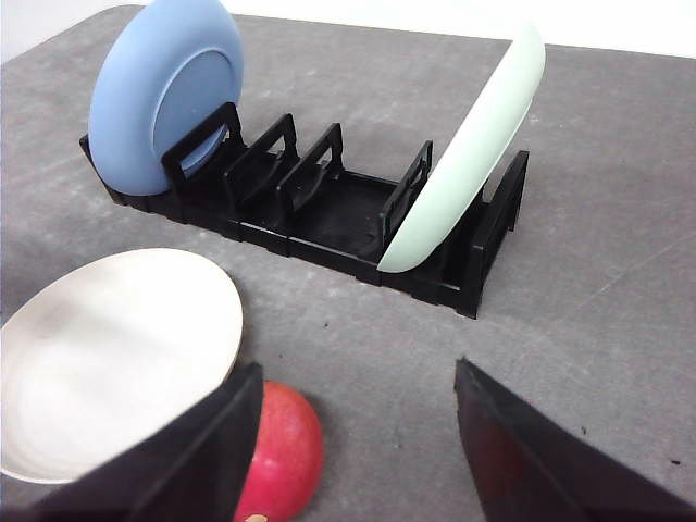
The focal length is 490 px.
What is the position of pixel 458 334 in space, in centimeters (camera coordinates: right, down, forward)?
(7.7, 5.7, 37.3)

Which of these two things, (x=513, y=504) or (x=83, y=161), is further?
(x=83, y=161)

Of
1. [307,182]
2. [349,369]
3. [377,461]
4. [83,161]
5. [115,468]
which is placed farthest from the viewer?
[83,161]

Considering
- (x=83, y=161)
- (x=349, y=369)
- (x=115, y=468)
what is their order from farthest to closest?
(x=83, y=161), (x=349, y=369), (x=115, y=468)

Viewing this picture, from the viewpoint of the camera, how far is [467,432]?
112mm

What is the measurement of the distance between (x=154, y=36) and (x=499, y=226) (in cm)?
29.4

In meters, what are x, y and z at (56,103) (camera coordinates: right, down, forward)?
(-0.424, -0.220, 0.695)

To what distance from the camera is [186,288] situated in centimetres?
42.8

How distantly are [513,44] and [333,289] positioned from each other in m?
0.229

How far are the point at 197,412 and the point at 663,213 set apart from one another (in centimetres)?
45.7

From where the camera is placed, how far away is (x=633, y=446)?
0.305m

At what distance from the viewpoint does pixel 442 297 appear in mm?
386

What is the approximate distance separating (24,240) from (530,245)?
19.46 inches

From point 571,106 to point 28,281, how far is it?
591mm

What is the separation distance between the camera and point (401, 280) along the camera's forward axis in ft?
1.295

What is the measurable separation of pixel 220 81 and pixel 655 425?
445 mm

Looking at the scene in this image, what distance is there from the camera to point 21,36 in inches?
34.42

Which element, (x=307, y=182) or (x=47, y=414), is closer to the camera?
(x=47, y=414)

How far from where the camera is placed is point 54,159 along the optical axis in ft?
1.962

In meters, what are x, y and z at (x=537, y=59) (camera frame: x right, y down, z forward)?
(0.105, -0.116, 0.287)

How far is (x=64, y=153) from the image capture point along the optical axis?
0.604 meters

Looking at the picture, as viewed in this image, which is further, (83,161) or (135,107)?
(83,161)

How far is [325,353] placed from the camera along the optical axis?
374 mm
